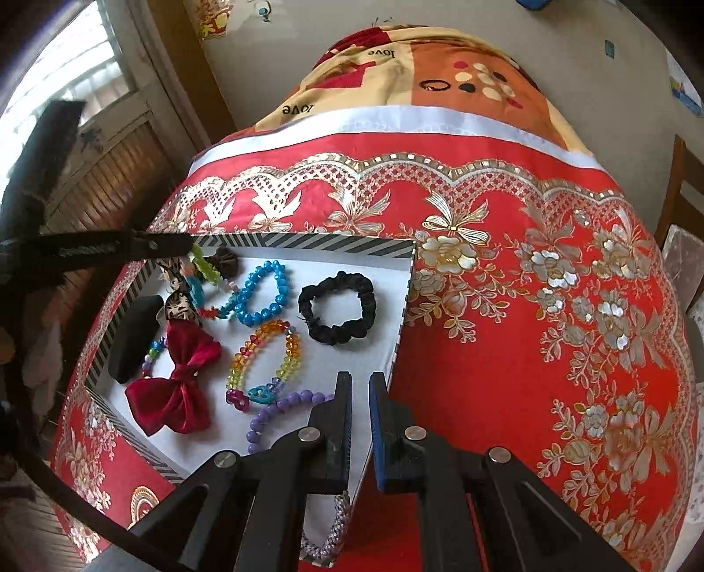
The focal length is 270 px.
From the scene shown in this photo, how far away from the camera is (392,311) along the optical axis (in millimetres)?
211

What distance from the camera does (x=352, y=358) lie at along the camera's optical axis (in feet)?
0.643

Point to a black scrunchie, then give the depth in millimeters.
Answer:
(338, 313), 219 millimeters

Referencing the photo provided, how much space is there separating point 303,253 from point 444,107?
0.266 meters

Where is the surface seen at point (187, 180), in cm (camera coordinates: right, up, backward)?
(-32.1, 25.4, -40.5)

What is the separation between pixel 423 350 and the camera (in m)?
0.193

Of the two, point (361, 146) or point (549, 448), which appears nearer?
point (549, 448)

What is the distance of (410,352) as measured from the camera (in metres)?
0.194

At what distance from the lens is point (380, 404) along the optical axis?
94mm

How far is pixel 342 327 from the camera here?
0.642 feet

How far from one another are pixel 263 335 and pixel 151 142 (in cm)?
64.7

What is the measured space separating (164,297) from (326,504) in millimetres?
298

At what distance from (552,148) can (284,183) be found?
1.192 feet

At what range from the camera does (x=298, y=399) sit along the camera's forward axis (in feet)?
0.591

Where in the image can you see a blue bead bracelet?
[262,294]

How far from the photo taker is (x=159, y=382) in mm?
182

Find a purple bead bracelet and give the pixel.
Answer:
(281, 408)

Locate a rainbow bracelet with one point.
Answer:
(266, 357)

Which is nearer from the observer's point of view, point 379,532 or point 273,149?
point 379,532

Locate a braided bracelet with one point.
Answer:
(328, 533)

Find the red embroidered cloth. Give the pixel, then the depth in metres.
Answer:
(527, 308), 0.191 metres

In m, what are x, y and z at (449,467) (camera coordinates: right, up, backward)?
(0.026, -0.042, -0.062)

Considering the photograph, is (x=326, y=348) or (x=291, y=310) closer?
(x=326, y=348)
